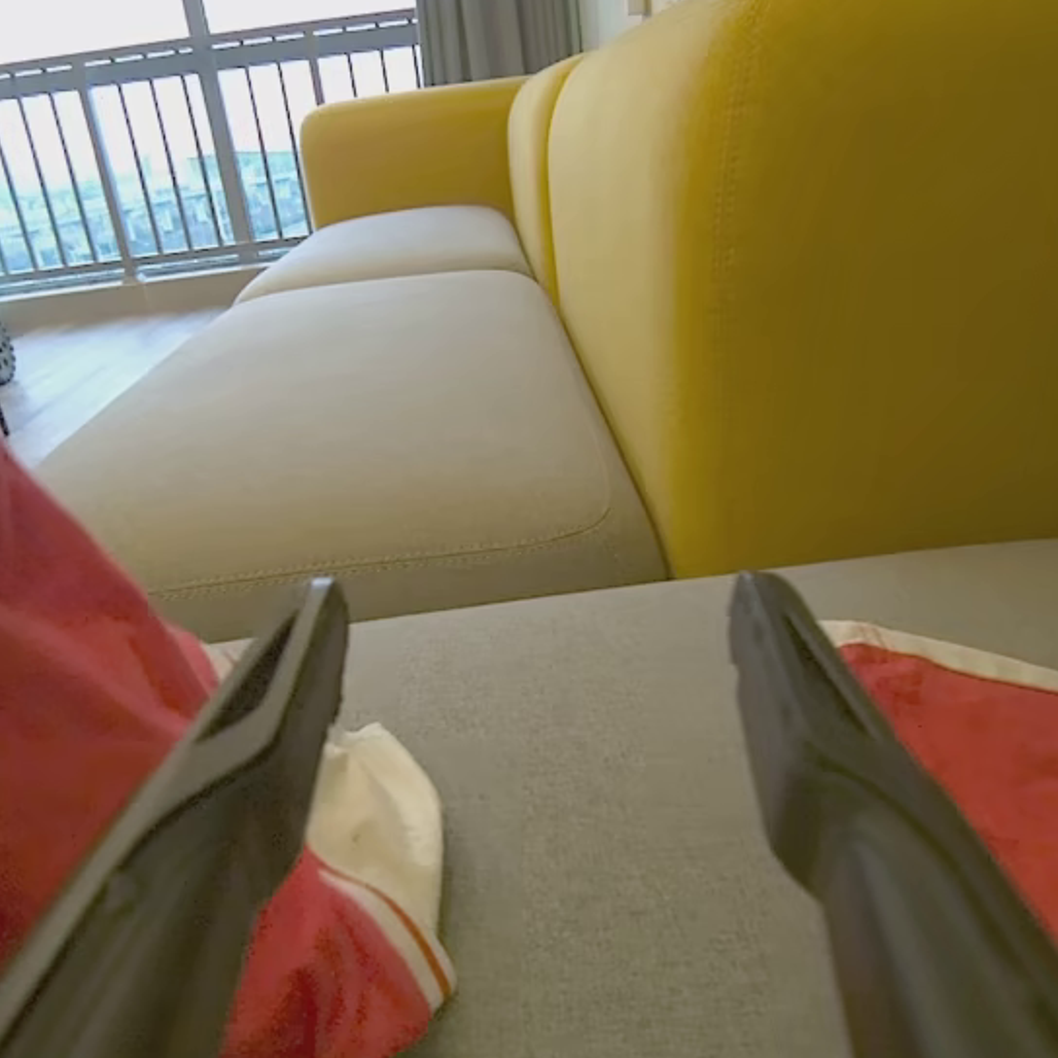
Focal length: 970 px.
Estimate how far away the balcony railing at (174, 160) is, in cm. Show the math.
Actual size ≈ 71.7 cm
Opposite edges: (159, 43), (189, 269)
Size in the image = √((189 − 159)² + (269 − 43)²) = 228 px
Distance = focal length × actual size ÷ size in the image = 970 × 71.7 ÷ 228 = 305.0 cm
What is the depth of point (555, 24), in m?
2.908
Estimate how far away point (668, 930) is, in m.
0.264
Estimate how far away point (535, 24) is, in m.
2.914
